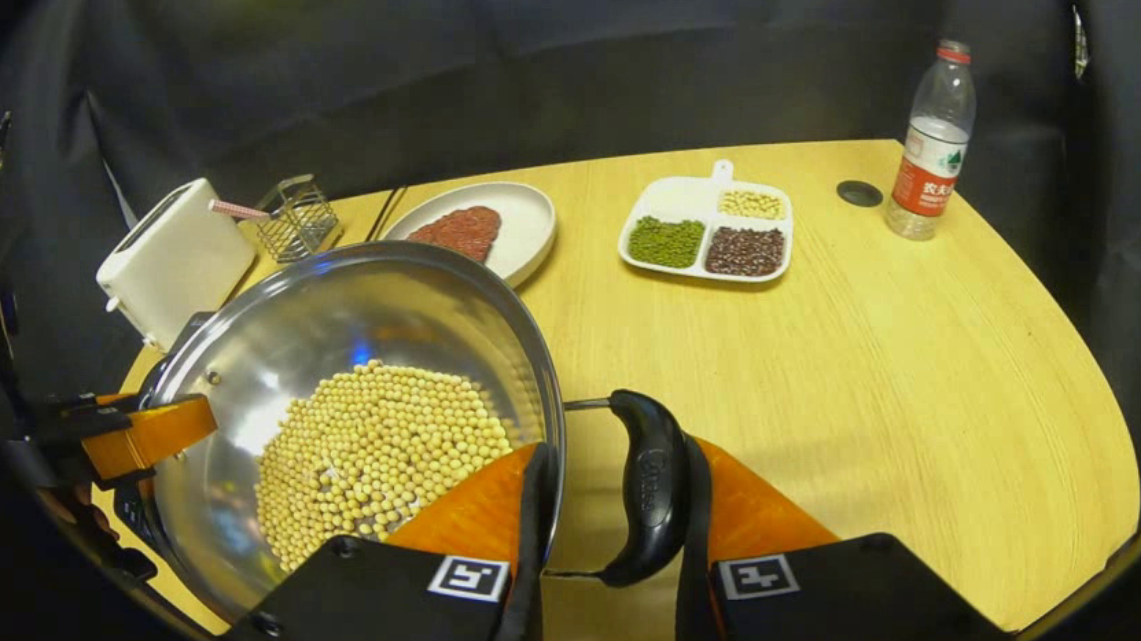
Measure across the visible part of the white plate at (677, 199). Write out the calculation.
True size ≈ 16.3 cm
Edge pixels: (633, 207), (792, 231)
Size in the image = √((792 − 633)² + (231 − 207)²) = 161 px
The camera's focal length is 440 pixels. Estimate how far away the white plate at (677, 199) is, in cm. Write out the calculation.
Distance = focal length × true size ÷ size in the image = 440 × 16.3 ÷ 161 = 44.5 cm
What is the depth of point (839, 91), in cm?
52.2
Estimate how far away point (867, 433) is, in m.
0.235
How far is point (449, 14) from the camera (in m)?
0.458
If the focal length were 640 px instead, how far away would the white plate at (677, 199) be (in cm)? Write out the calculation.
Distance = focal length × true size ÷ size in the image = 640 × 16.3 ÷ 161 = 64.8 cm
